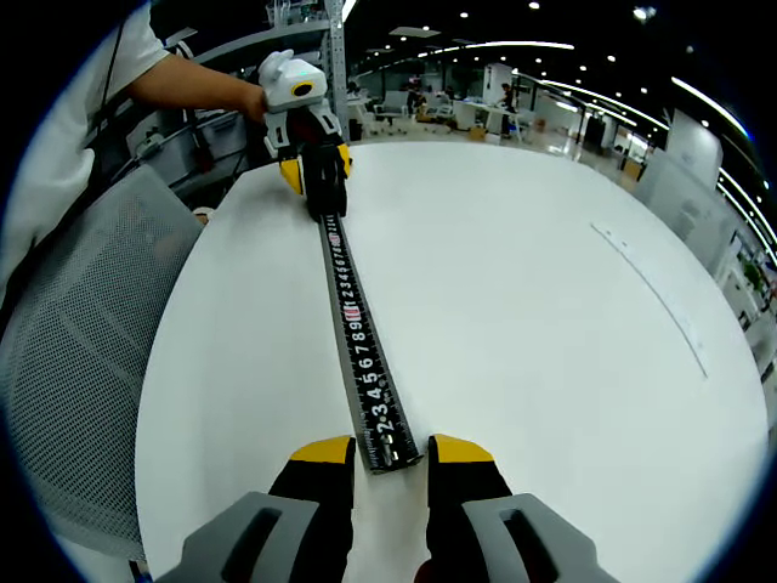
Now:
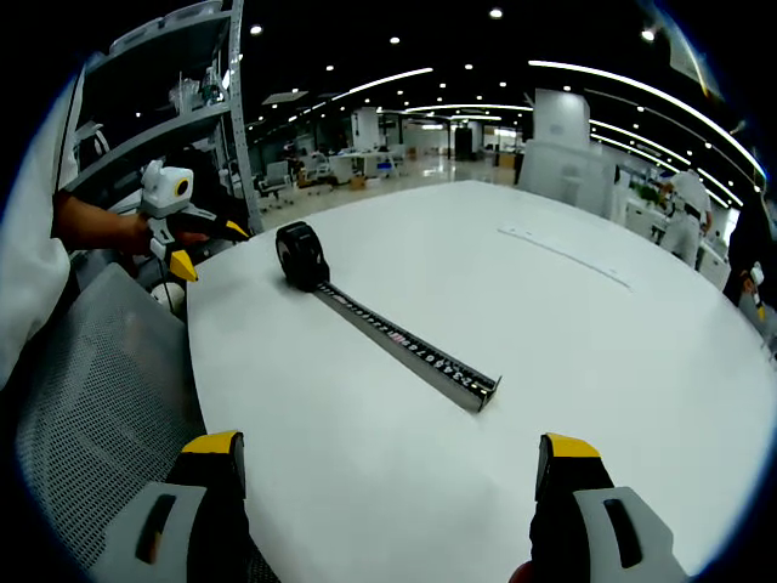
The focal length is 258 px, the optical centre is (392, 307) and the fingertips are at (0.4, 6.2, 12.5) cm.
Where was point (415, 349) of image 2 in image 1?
[359, 340]
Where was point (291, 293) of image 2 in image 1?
[301, 218]
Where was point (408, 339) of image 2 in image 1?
[363, 321]
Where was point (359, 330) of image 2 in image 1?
[327, 285]
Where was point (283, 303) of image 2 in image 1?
[289, 226]
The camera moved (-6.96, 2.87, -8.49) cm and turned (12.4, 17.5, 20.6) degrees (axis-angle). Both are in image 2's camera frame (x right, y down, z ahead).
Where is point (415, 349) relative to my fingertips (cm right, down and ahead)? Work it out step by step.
Match in image 1: (359, 340)
Lens distortion: small
Without the rotation = (359, 340) rotated by (-12.4, -17.5, -20.6) degrees = (297, 431)
Parallax in x = 297 - 415 = -118 px
Pixels from centre = 297 - 392 = -95 px
Depth = (focal length × move right - pixels from centre × move ahead) / parallax = (258 × (-6.96) - (-95) × (-8.49)) / (-118) = (-1795.68 - 806.55) / (-118) = -2602.23 / (-118) = 22.1 cm
Right of the camera = (x - centre x) × depth / focal length = (415 - 392) × 22.1 / 258 = 2.0 cm
Down from the camera = (y - centre y) × depth / focal length = (349 - 307) × 22.1 / 258 = 3.6 cm
From the fingertips = (right, down, depth) - fingertips = (2.0, 3.6, 22.1) - (0.4, 6.2, 12.5) = (1.6, -2.6, 9.6) cm
Would the fingertips close on that exact spot? no
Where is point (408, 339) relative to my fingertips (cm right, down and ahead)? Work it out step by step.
Match in image 1: (363, 321)
Lens distortion: small
Without the rotation = (363, 321) rotated by (-12.4, -17.5, -20.6) degrees = (295, 407)
Parallax in x = 295 - 408 = -113 px
Pixels from centre = 295 - 392 = -97 px
Depth = (focal length × move right - pixels from centre × move ahead) / parallax = (258 × (-6.96) - (-97) × (-8.49)) / (-113) = (-1795.68 - 823.53) / (-113) = -2619.21 / (-113) = 23.2 cm
Right of the camera = (x - centre x) × depth / focal length = (408 - 392) × 23.2 / 258 = 1.4 cm
Down from the camera = (y - centre y) × depth / focal length = (339 - 307) × 23.2 / 258 = 2.9 cm
From the fingertips = (right, down, depth) - fingertips = (1.4, 2.9, 23.2) - (0.4, 6.2, 12.5) = (1.0, -3.3, 10.7) cm
Would the fingertips close on that exact spot? no
